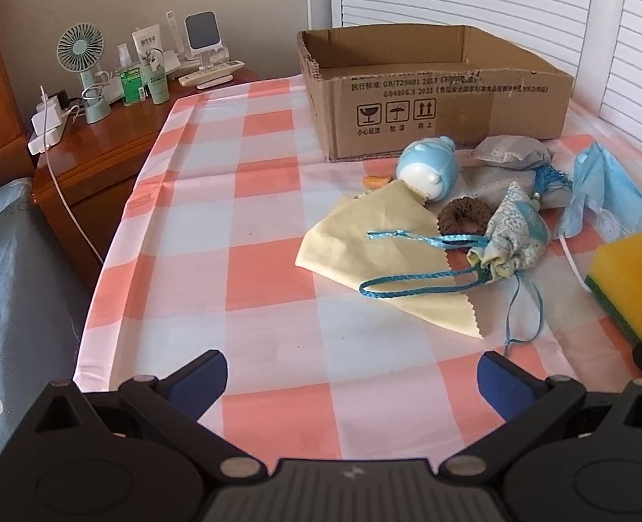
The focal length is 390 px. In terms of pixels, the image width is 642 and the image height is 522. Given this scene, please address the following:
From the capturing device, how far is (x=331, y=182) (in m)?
0.30

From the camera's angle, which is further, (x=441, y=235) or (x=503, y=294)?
(x=441, y=235)

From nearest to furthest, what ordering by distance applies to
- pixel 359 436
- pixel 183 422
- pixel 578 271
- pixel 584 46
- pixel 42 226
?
pixel 183 422, pixel 359 436, pixel 578 271, pixel 584 46, pixel 42 226

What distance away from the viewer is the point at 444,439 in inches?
6.03

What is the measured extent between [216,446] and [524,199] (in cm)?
22.7

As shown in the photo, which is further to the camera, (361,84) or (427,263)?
(361,84)

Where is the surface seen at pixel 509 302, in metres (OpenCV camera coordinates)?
(0.107, 0.024, 0.199)

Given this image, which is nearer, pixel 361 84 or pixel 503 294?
pixel 503 294

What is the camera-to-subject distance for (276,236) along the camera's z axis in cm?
26.2

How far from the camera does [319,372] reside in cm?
18.6

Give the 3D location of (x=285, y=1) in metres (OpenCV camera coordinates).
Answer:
(-0.109, -0.699, 0.866)

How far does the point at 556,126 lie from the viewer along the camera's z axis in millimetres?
314

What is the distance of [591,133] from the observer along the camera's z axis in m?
0.34

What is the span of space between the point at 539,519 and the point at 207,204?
0.959 ft

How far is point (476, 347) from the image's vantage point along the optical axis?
0.605ft

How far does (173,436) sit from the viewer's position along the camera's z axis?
0.217ft

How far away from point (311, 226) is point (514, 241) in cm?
13.5

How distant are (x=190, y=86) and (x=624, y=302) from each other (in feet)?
2.52

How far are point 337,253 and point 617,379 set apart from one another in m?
0.18

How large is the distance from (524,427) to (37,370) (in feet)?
1.58

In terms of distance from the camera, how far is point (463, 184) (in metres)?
0.29

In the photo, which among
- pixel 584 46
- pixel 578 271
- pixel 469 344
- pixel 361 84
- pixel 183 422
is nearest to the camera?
pixel 183 422

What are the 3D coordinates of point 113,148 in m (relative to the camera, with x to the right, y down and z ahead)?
(-0.333, -0.177, 0.529)
